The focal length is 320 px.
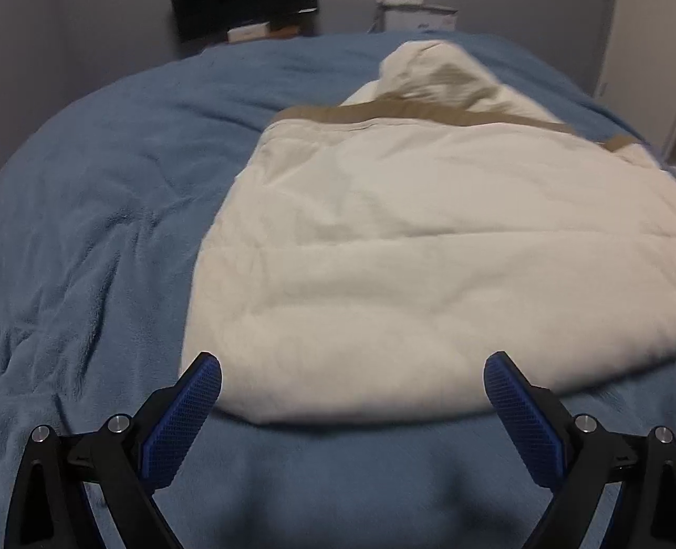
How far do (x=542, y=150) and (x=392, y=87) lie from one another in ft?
0.629

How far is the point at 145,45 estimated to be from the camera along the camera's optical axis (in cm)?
123.1

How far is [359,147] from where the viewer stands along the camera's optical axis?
10.56 inches

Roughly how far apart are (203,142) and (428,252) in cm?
35.9

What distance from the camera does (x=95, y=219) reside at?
1.068 ft

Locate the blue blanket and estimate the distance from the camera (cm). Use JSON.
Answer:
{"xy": [91, 238], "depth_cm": 30.8}

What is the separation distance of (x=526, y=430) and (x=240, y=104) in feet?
1.791

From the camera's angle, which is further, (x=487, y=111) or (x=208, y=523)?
(x=487, y=111)

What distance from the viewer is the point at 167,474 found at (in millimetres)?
68

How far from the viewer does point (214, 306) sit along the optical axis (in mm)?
188

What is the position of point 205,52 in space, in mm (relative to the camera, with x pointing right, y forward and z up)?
(-411, 768, 670)

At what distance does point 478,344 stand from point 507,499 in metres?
0.095

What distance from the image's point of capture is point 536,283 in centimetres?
16.8

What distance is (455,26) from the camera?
1237mm

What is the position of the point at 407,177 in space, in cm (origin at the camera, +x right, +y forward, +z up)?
(5.1, 23.0, 7.1)

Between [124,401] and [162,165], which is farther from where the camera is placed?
[162,165]

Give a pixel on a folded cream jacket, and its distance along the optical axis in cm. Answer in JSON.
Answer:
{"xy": [448, 249], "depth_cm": 18.3}

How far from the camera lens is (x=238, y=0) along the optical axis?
1.107 meters

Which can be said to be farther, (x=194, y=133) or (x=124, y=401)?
(x=194, y=133)
